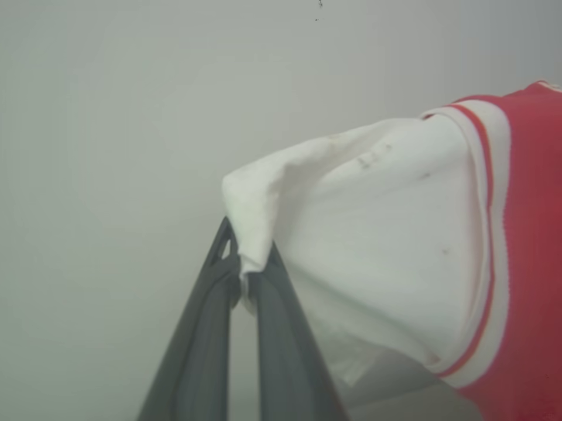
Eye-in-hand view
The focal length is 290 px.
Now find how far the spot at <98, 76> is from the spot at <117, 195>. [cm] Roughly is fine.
About 15 centimetres
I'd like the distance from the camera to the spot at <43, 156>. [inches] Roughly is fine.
About 13 inches
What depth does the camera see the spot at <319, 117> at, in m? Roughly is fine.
About 0.39 metres
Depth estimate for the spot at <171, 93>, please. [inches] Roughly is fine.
About 14 inches
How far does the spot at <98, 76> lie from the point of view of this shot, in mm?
About 330 millimetres
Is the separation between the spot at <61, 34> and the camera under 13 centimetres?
No
